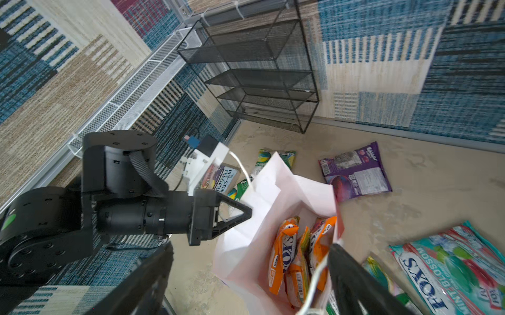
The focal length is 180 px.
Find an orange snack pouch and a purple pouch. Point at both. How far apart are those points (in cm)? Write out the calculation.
Orange snack pouch: at (284, 243), depth ~ 37.2 cm
Purple pouch: at (355, 173), depth ~ 46.6 cm
Gap across the image ~ 24.0 cm
Depth gap = 46.6 - 37.2 = 9.4 cm
Straight-line distance = sqrt(gap across the image**2 + depth gap**2) = sqrt(24.0**2 + 9.4**2) = 25.8 cm
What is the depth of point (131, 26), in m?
0.50
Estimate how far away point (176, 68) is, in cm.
53.3
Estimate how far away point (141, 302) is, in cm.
7.2
